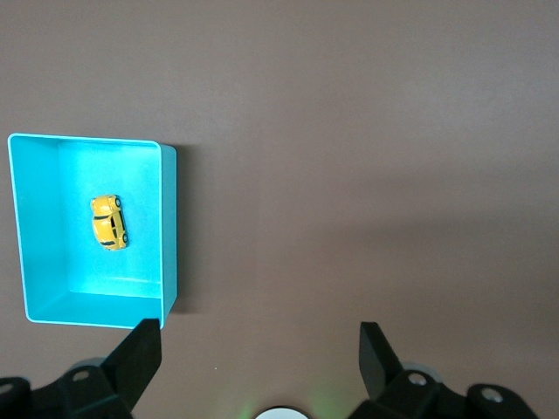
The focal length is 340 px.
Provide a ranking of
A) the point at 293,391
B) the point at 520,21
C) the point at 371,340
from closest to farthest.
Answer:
1. the point at 371,340
2. the point at 520,21
3. the point at 293,391

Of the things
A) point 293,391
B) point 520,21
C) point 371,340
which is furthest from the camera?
point 293,391

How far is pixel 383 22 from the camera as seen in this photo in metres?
0.57

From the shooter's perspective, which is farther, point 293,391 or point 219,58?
point 293,391

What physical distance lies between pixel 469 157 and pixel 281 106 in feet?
1.15

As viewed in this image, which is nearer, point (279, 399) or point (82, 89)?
point (82, 89)

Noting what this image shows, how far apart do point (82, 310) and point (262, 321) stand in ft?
1.10

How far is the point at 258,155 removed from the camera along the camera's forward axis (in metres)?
0.61

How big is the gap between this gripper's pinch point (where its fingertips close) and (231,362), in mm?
593

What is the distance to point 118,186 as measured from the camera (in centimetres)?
63.3

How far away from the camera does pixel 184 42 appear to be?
0.58 metres

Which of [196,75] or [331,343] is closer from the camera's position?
[196,75]

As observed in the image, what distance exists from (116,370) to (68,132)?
0.63 meters

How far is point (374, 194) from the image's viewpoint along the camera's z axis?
2.042 ft

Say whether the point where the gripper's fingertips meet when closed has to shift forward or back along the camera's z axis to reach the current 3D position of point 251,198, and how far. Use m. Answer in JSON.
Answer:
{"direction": "forward", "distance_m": 0.464}

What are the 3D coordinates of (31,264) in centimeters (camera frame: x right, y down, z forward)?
(-42.8, 8.8, 57.1)

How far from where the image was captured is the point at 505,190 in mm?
616

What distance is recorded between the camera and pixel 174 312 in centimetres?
67.6

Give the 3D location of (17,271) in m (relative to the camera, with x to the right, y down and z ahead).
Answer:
(-0.527, 0.117, 0.667)

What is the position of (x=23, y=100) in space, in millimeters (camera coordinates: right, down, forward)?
(-465, -202, 602)

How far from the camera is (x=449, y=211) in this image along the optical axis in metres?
0.63

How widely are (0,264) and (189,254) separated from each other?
1.248 feet

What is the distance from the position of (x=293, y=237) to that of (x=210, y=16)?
0.41 meters

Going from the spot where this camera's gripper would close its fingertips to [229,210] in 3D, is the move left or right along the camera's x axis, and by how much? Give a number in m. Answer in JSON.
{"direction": "left", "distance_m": 0.089}

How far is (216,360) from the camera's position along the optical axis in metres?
0.70

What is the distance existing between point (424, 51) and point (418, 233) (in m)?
0.32

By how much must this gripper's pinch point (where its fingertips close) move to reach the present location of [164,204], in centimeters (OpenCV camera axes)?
(-18.4, -7.6, 39.4)
